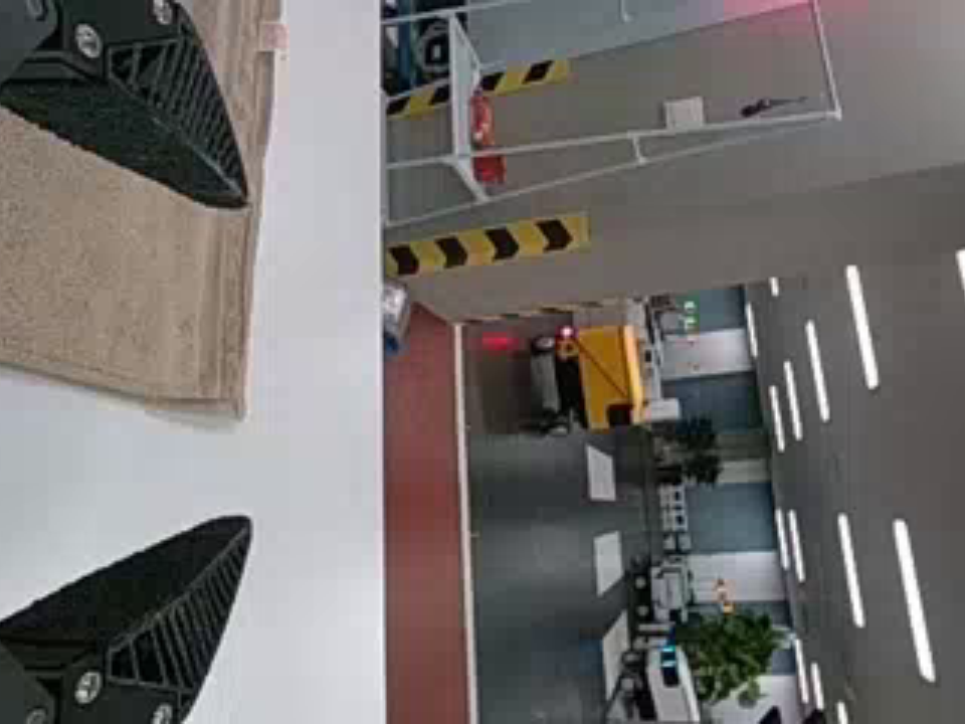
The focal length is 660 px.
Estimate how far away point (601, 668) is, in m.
5.976
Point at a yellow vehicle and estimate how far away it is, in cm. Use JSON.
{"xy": [586, 360], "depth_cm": 471.1}
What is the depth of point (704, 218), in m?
2.141
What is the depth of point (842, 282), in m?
6.725
